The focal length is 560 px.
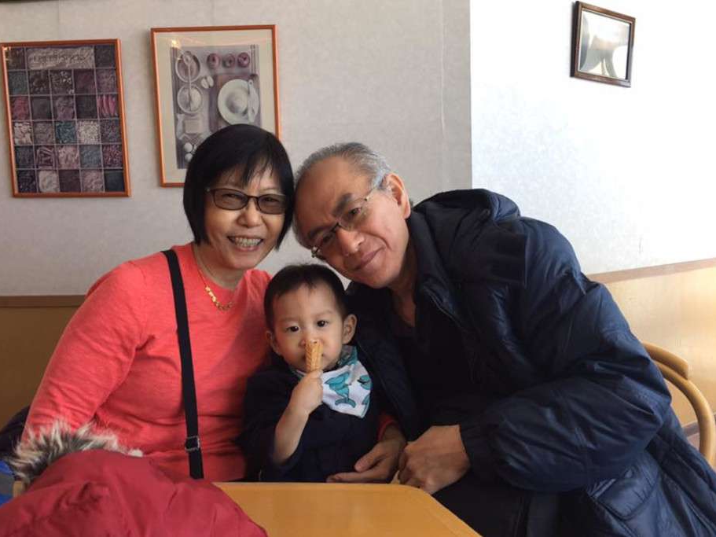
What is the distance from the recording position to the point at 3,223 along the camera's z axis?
8.54ft

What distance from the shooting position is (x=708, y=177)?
386cm

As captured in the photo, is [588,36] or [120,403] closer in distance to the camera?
[120,403]

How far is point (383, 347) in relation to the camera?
5.08ft

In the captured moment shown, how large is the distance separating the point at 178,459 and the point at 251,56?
69.8 inches

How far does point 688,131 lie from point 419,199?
232cm

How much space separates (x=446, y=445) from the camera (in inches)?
50.7

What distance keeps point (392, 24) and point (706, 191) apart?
2.72 m

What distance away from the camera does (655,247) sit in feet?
11.8

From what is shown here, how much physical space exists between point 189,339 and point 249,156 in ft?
1.60

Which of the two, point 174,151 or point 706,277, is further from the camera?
point 706,277

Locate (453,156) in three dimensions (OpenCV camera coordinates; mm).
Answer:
(443, -520, 2590)

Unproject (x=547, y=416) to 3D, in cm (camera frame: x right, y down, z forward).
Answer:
(41, 32, 121)

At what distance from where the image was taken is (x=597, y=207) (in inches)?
128

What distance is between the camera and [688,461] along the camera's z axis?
129 cm

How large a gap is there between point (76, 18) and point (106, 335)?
1827 millimetres

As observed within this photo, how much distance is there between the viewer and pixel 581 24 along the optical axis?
9.79 ft

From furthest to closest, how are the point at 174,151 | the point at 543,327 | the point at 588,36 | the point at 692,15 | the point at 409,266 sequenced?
the point at 692,15, the point at 588,36, the point at 174,151, the point at 409,266, the point at 543,327

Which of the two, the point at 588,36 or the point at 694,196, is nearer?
the point at 588,36

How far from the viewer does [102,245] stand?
2.58 metres

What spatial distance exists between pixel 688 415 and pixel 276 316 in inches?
137

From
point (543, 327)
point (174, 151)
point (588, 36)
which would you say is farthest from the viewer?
point (588, 36)

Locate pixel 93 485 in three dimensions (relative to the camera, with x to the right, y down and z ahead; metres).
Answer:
(-0.28, 0.23, 0.59)
